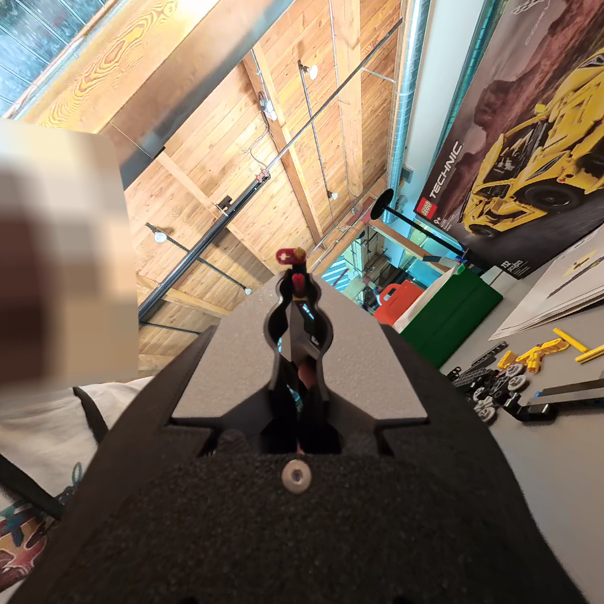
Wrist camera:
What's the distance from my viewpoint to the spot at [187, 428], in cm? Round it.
The spot at [187, 428] sits about 6 centimeters away.
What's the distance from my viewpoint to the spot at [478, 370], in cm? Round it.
The spot at [478, 370] sits about 32 centimeters away.
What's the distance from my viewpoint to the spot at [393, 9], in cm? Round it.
The spot at [393, 9] sits about 329 centimeters away.
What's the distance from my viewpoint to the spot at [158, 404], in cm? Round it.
The spot at [158, 404] sits about 7 centimeters away.
